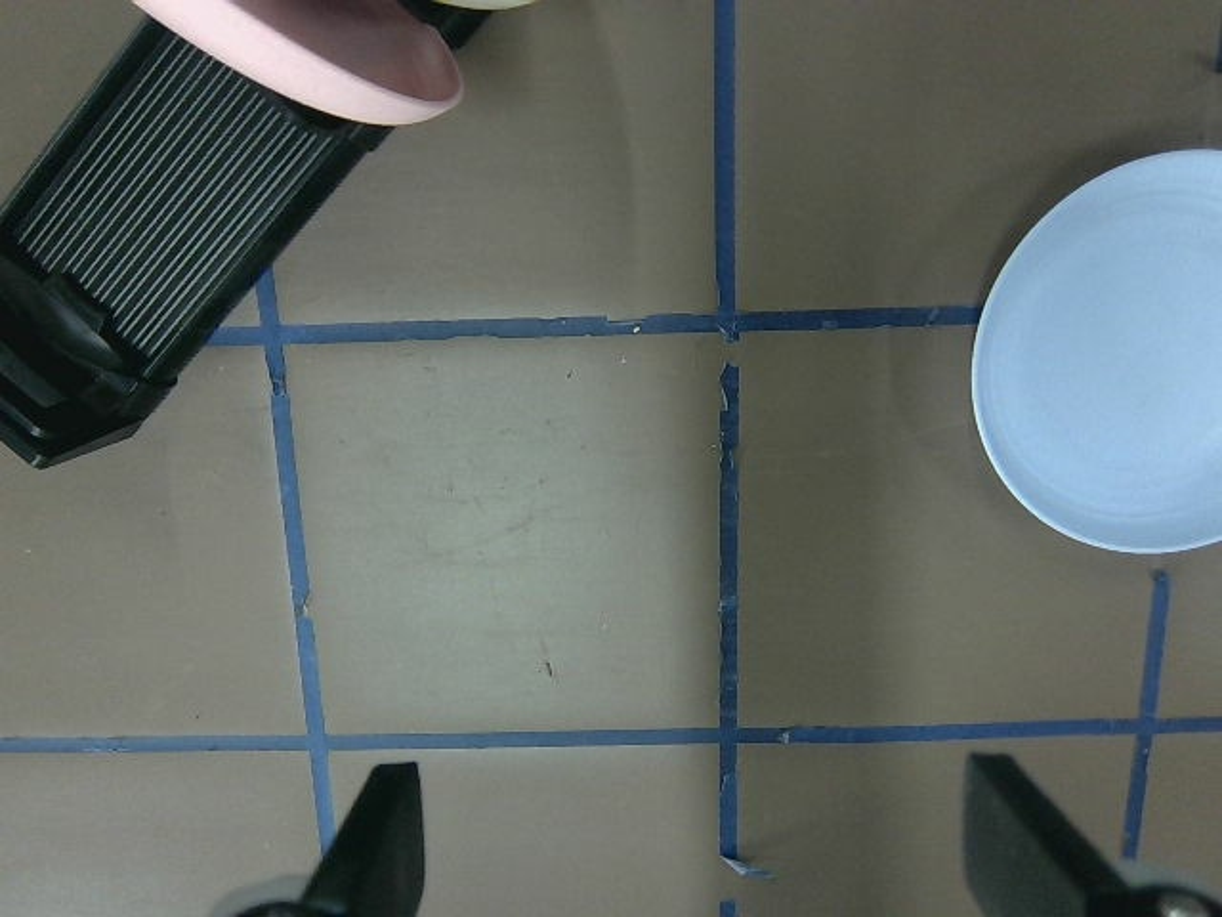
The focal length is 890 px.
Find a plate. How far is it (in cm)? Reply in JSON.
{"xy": [1096, 362], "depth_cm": 46.1}
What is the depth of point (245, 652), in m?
0.51
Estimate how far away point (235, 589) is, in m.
0.50
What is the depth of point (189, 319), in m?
0.45
